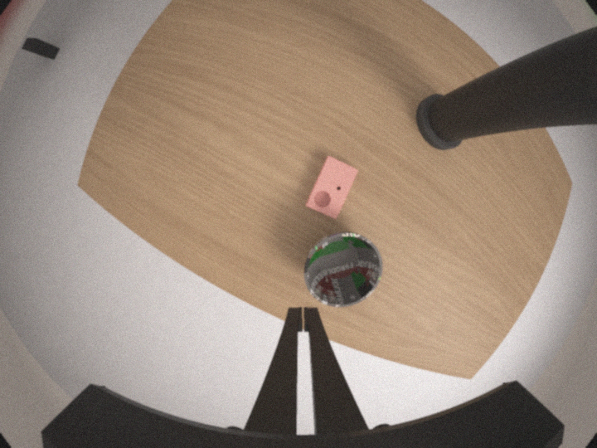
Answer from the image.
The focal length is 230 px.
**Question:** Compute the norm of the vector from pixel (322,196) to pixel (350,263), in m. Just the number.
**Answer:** 0.107

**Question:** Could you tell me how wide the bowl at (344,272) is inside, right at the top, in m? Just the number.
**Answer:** 0.096

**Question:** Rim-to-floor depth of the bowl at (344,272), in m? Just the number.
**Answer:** 0.046

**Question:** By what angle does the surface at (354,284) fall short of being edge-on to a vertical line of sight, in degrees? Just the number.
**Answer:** 27

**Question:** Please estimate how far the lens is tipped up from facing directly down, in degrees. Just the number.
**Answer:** 11

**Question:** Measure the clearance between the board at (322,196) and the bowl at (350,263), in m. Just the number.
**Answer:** 0.019

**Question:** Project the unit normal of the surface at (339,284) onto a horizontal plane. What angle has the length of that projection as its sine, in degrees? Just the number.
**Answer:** 56

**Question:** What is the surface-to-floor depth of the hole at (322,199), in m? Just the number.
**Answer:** 0.010

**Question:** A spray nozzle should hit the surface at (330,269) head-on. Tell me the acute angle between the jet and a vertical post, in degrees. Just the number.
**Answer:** 0

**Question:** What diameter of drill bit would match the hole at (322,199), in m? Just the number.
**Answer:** 0.022

